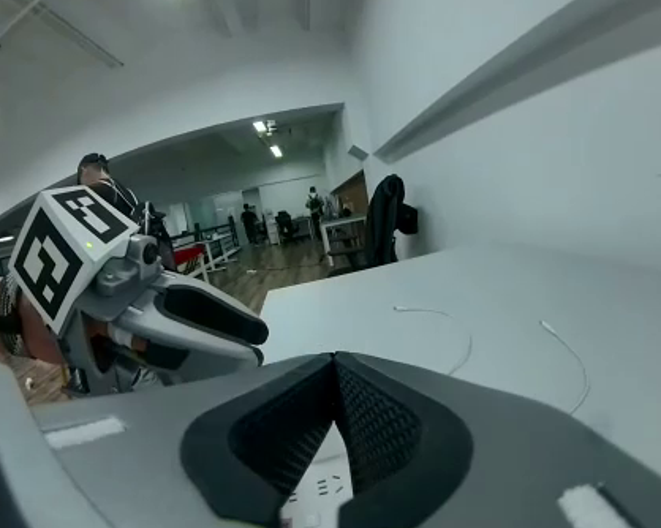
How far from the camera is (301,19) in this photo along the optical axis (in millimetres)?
1946

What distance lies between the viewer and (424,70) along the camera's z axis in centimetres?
103.8

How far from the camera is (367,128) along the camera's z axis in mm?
2362

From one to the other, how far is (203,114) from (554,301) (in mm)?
3168

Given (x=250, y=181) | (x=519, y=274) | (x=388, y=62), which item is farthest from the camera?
(x=250, y=181)

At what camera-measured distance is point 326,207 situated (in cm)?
456.8

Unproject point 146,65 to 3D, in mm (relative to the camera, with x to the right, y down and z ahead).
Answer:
(-2327, -2360, 1915)

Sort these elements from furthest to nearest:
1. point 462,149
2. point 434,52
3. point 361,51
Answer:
point 361,51
point 462,149
point 434,52

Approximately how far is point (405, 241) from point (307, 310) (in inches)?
78.50

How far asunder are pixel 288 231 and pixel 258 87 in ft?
9.86

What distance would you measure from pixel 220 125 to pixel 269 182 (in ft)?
8.21

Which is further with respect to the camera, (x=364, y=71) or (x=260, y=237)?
(x=260, y=237)

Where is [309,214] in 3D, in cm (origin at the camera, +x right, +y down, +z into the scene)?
(-46.9, -107.6, 505.6)

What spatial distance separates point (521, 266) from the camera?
61.6cm

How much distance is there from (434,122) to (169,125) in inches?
109.19

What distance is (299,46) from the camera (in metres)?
2.08

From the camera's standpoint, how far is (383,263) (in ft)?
5.61

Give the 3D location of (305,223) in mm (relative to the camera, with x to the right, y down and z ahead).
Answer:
(-540, -877, 5117)

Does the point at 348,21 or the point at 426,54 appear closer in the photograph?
the point at 426,54

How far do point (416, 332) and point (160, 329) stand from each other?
44.0 centimetres

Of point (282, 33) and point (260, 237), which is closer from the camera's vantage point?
point (282, 33)

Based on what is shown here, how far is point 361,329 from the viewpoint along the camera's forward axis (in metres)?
0.52

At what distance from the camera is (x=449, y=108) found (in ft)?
3.71
